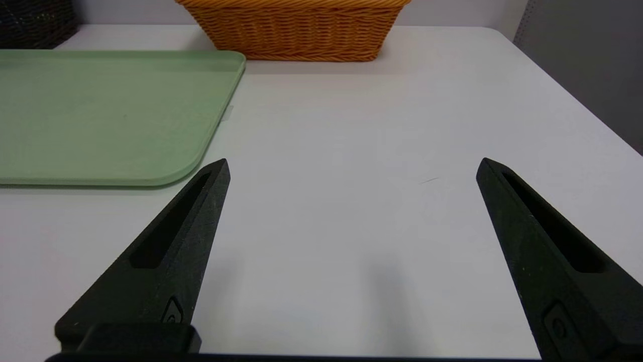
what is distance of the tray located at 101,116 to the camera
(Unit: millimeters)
About 341 mm

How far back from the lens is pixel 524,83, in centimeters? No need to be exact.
About 41 cm

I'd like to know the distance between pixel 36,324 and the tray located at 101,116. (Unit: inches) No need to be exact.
About 9 in

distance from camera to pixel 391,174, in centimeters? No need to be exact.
About 28 cm

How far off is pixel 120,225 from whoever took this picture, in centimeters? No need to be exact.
About 24 cm

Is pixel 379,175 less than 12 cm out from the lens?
No

